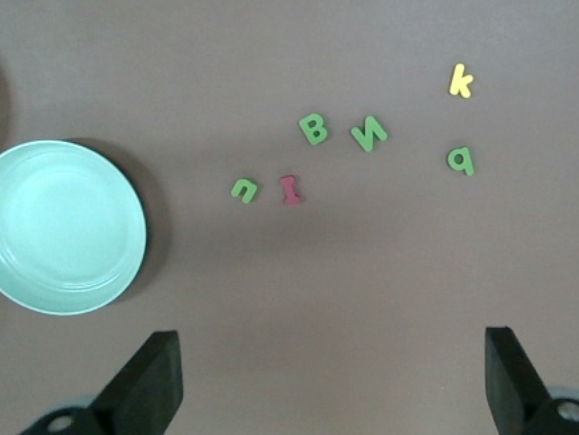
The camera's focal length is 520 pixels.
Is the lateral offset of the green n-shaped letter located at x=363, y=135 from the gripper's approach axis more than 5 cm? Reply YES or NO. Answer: NO.
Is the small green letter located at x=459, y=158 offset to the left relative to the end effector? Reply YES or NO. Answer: NO.
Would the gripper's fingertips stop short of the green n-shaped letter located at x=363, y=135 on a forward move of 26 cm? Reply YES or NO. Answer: YES.
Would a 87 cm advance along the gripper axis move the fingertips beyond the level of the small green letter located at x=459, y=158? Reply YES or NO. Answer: YES.
